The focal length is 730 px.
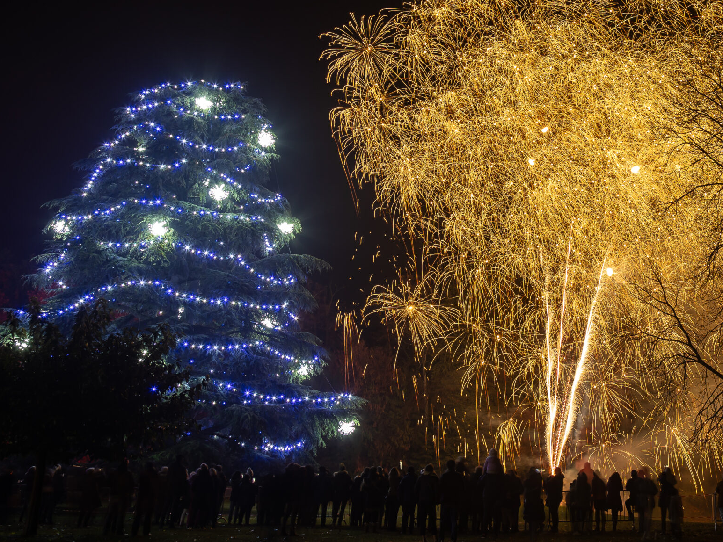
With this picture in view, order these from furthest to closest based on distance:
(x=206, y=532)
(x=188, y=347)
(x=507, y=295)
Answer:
(x=188, y=347) → (x=507, y=295) → (x=206, y=532)

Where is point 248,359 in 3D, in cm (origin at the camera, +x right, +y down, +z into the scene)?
(-357, 280, 2404)

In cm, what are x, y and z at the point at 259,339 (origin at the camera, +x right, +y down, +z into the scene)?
(-326, 220, 2419)

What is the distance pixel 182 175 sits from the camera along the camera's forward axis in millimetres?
25283

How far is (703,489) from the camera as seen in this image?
31213 mm

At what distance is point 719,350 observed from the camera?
18.2 meters

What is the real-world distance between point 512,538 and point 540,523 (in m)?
1.38

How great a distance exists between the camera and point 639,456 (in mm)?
30888

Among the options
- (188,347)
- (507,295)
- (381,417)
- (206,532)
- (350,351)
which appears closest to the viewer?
(206,532)

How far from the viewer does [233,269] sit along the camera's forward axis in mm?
25197

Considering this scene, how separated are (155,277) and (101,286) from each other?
1573 mm

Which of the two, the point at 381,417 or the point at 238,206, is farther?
the point at 381,417

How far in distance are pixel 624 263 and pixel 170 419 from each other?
10748 mm

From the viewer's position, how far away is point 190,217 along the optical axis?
2439 cm

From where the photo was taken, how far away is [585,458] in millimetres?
20579

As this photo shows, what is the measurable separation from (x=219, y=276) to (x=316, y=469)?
7108 millimetres

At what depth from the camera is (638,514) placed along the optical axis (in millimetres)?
15454

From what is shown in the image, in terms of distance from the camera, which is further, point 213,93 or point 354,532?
point 213,93

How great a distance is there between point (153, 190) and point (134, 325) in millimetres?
4624

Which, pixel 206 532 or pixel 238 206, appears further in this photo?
pixel 238 206

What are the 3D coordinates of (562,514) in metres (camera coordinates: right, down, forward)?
(5.59, 6.77, 20.22)

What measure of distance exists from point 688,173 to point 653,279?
9.42 ft

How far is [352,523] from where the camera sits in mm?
16918
